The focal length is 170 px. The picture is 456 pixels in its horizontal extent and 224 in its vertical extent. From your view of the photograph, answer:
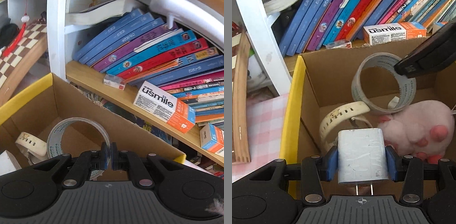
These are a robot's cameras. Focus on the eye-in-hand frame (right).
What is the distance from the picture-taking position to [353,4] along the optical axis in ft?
1.047

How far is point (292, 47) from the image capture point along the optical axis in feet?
1.231

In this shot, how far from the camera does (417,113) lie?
7.48 inches

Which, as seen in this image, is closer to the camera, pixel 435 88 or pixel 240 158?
pixel 240 158

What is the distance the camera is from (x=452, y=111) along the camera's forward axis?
17.9 centimetres

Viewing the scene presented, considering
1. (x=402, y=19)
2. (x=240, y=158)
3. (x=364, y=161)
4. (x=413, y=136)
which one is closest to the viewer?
(x=364, y=161)

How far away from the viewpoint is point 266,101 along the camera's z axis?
0.362 meters

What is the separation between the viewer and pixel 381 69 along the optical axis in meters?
0.262

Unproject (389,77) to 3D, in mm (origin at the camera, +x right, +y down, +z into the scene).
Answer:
(78, -61, 277)

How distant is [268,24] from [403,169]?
31.0cm

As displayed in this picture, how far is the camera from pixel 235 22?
427mm

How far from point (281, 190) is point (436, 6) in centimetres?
49.8

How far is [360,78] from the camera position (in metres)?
0.276

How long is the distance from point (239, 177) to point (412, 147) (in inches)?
11.60

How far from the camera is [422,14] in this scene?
1.155 ft

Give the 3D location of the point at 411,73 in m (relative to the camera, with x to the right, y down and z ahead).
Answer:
(0.052, -0.030, 0.120)

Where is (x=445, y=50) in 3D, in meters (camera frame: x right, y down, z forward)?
(0.066, -0.041, 0.089)

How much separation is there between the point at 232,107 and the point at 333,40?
0.272 metres

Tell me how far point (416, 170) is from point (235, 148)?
0.268 metres

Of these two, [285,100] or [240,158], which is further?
[285,100]

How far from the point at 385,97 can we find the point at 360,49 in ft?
0.374

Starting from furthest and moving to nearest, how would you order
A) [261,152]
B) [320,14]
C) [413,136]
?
[320,14] > [261,152] > [413,136]

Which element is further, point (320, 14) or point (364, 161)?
point (320, 14)
